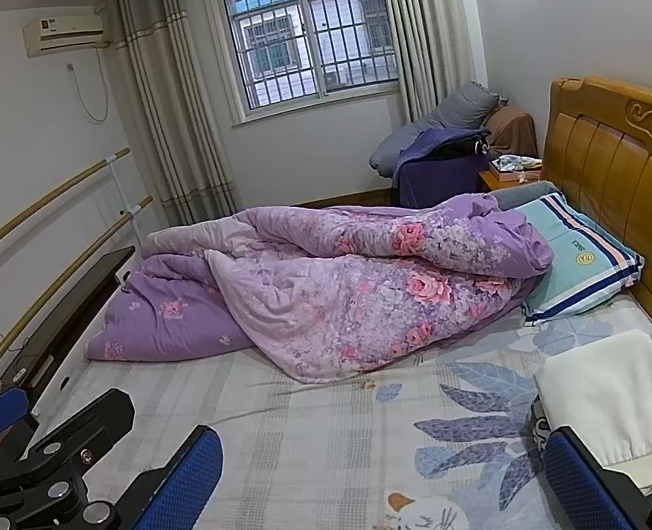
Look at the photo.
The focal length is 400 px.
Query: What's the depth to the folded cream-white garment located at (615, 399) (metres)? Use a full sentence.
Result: In this image, the depth of the folded cream-white garment located at (615, 399) is roughly 0.551 m.
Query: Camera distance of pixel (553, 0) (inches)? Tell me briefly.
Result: Measured from the camera, pixel (553, 0) is 52.5 in away.
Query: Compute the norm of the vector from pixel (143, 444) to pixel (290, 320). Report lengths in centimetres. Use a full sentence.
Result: The segment joining pixel (143, 444) and pixel (290, 320) has a length of 56.1 cm.
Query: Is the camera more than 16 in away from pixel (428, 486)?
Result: yes
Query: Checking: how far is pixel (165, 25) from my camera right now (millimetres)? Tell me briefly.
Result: From the lens, pixel (165, 25) is about 2817 mm away.
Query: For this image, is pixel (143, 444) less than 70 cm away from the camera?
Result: no
